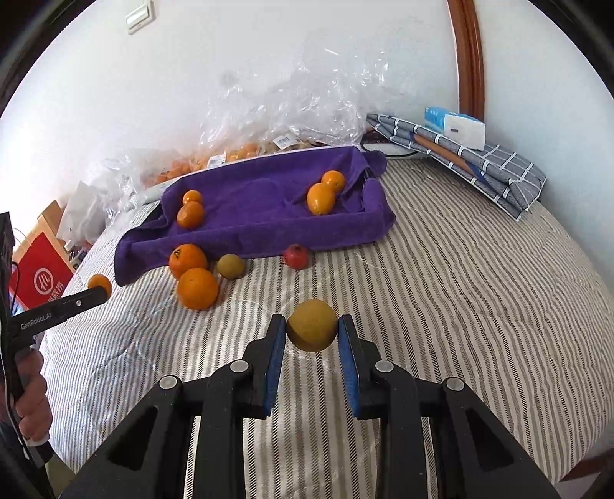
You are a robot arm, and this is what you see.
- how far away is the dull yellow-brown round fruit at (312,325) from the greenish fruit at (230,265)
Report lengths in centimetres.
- The distance separating the greenish fruit at (230,265) and the dull yellow-brown round fruit at (312,325) is roughly 13.8 cm.
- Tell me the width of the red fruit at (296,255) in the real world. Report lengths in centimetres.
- The span of the red fruit at (296,255) from edge to edge is 2.6 cm.
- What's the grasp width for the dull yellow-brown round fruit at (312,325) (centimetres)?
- The dull yellow-brown round fruit at (312,325) is roughly 2.3 cm across.
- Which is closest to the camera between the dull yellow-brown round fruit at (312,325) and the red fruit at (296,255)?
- From the camera's viewpoint, the closer of the dull yellow-brown round fruit at (312,325) and the red fruit at (296,255) is the dull yellow-brown round fruit.
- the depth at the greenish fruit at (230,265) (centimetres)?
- As far as I can tell, the greenish fruit at (230,265) is 21.8 cm from the camera.
